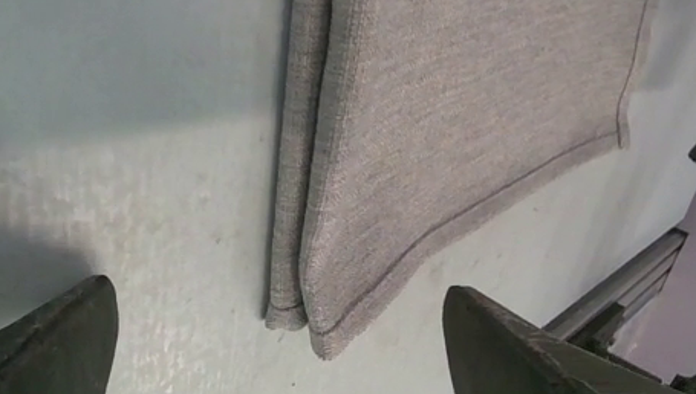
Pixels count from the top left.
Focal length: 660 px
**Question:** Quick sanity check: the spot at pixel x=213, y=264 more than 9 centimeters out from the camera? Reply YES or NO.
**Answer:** YES

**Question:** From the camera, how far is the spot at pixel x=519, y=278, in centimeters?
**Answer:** 38.6 centimeters

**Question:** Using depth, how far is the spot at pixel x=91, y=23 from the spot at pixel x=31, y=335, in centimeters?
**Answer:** 5.8 centimeters

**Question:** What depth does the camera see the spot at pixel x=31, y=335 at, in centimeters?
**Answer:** 10.3 centimeters

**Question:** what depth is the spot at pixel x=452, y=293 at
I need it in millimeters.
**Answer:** 146 millimeters

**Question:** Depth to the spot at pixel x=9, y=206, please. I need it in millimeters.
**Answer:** 120 millimeters

